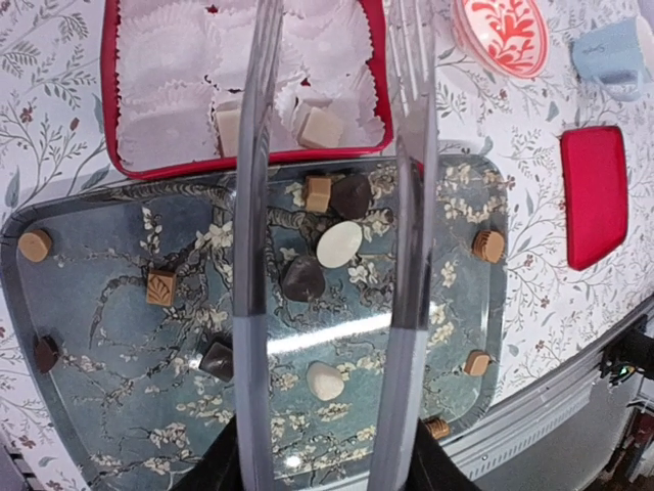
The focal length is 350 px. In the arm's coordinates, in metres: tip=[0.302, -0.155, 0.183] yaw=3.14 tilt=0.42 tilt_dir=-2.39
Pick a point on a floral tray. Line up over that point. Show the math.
Floral tray: pixel (137, 413)
Where the gripper would land: (253, 275)
Offset right in the image: about -0.113 m
Offset up in the image: about -0.117 m
Image right, in the arm's axes = (cos(yaw), sin(yaw)) = (cos(3.14), sin(3.14)) = (-1.000, 0.002)
Image up, in the arm's axes = (-sin(yaw), cos(yaw)) = (-0.002, -1.000)
Move = offset right * image right + offset up * image up = -0.113 * (-1.000, 0.002) + (-0.117) * (-0.002, -1.000) = (0.113, 0.117) m
Goal = tip + move = (0.302, -0.155) + (0.113, 0.117) = (0.415, -0.038) m
Length of the move = sqrt(0.113^2 + 0.117^2) = 0.163 m
Lined up to begin with (within 0.02 m)? 0.163 >= 0.02, so no
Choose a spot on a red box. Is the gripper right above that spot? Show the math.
Red box: pixel (112, 15)
Where the gripper would land: (253, 275)
Offset right in the image: about -0.100 m
Offset up in the image: about 0.189 m
Image right, in the arm's axes = (cos(yaw), sin(yaw)) = (cos(3.14), sin(3.14)) = (-1.000, 0.002)
Image up, in the arm's axes = (-sin(yaw), cos(yaw)) = (-0.002, -1.000)
Move = offset right * image right + offset up * image up = -0.100 * (-1.000, 0.002) + 0.189 * (-0.002, -1.000) = (0.100, -0.189) m
Goal = tip + move = (0.302, -0.155) + (0.100, -0.189) = (0.402, -0.344) m
Length of the move = sqrt(0.100^2 + (-0.189)^2) = 0.214 m
Lined up (within 0.02 m)? 0.214 >= 0.02, so no
